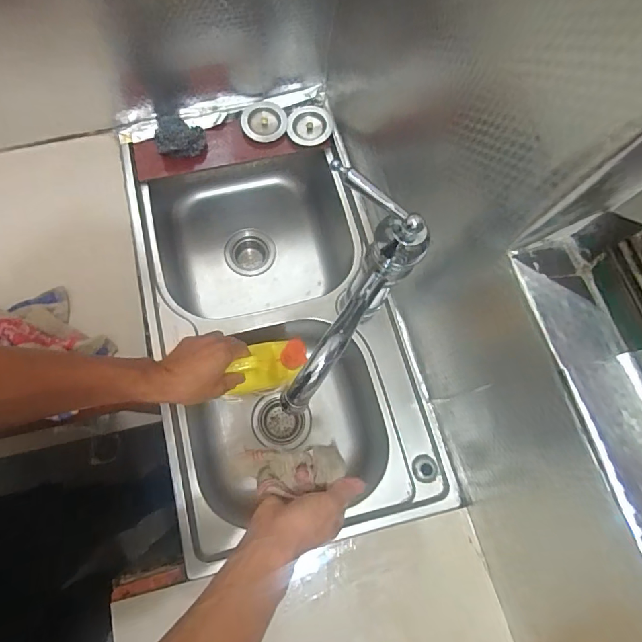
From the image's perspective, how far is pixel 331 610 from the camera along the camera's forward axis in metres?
0.595

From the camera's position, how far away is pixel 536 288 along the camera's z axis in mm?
407

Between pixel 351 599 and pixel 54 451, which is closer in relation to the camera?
pixel 351 599

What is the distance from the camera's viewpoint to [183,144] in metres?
0.729

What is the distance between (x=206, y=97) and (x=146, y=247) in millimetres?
315

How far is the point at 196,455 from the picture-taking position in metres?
0.784

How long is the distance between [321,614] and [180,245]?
738 mm

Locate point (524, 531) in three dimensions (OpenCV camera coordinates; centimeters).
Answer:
(27.6, 28.9, 63.2)

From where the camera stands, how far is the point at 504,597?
2.045ft

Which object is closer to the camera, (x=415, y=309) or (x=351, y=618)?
(x=351, y=618)

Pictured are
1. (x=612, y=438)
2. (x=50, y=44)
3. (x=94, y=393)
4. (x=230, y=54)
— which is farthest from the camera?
(x=230, y=54)

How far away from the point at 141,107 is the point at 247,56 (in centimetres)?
21.8

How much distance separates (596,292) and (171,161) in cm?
68.4

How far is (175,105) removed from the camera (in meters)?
0.761

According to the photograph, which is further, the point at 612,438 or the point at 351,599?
the point at 351,599

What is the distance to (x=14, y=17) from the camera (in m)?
0.528

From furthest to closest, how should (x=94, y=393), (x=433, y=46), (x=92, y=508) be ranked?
(x=92, y=508), (x=433, y=46), (x=94, y=393)

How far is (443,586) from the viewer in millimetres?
618

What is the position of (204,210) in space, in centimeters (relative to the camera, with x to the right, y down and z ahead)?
(-27.5, -26.0, 93.6)

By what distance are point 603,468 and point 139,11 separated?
77.9 cm

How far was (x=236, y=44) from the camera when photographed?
0.678 meters

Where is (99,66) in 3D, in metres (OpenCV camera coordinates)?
(-0.370, -0.424, 0.640)

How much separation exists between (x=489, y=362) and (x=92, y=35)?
0.809 metres
